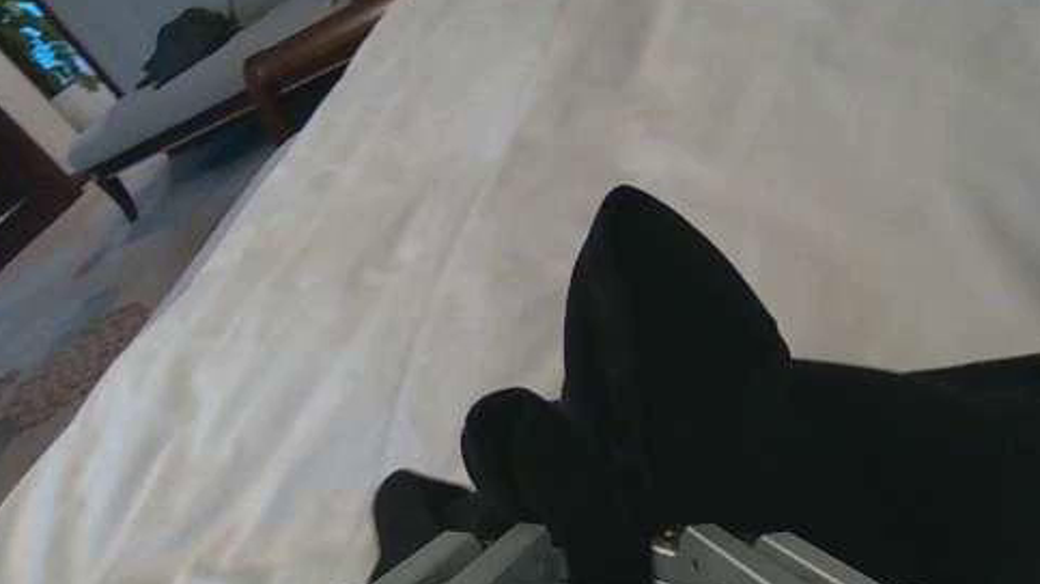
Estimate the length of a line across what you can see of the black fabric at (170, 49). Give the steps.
Real size ≈ 42.6 cm
Endpoints: (143, 68), (222, 15)
Size in the image = √((222 − 143)² + (68 − 15)²) = 95 px
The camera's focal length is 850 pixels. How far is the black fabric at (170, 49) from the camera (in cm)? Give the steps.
Distance from the camera = focal length × real size / size in the image = 850 × 42.6 / 95 = 381.2 cm
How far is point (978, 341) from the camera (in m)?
0.305
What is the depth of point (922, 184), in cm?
36.6
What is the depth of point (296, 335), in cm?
54.2
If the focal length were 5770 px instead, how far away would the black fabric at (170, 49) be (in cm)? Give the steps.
Distance from the camera = focal length × real size / size in the image = 5770 × 42.6 / 95 = 2587.4 cm
